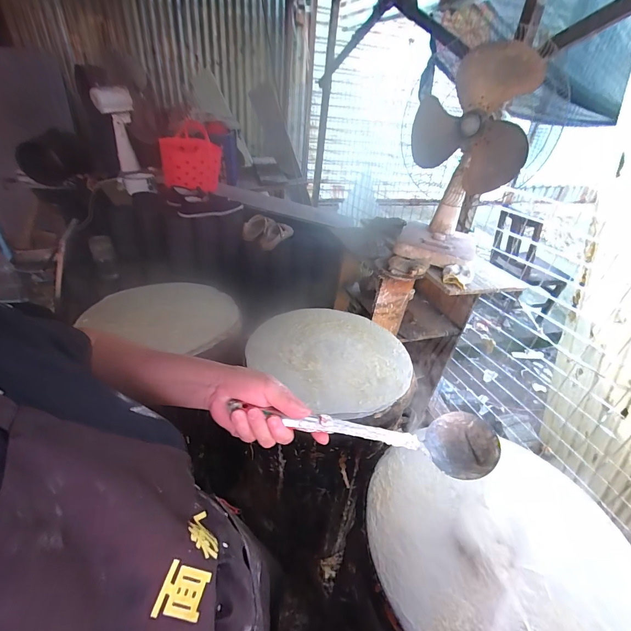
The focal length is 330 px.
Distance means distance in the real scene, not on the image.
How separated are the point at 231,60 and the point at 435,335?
230.7 centimetres

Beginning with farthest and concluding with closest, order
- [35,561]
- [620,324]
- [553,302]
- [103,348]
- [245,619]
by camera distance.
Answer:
[553,302] → [620,324] → [103,348] → [245,619] → [35,561]

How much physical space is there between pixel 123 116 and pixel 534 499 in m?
2.076

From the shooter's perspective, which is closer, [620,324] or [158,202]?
[620,324]

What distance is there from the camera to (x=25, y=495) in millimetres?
184

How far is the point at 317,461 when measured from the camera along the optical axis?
0.669 m

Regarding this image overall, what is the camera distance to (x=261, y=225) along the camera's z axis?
1398 millimetres

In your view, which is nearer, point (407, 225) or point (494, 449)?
point (494, 449)

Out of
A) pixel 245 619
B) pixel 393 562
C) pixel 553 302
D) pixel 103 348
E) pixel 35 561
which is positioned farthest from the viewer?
pixel 553 302

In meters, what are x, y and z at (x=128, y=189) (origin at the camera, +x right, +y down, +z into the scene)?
(-0.849, -0.575, 1.492)

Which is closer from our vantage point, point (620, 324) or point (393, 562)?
point (393, 562)

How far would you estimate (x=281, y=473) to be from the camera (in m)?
0.729

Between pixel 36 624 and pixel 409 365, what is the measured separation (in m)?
0.694

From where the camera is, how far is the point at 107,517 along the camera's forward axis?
0.212 m

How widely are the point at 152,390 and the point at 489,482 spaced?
50.1 centimetres

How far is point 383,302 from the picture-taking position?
1012 mm

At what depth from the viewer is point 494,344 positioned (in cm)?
130.9

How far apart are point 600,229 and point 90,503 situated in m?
1.378

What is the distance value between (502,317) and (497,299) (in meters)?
0.080

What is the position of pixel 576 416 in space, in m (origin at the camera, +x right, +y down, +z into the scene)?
(0.980, 0.379, 1.231)

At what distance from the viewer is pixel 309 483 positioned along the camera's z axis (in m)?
0.723

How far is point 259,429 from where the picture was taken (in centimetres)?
35.9

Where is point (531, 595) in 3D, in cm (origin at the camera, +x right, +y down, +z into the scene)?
(26.5, 34.2, 40.2)
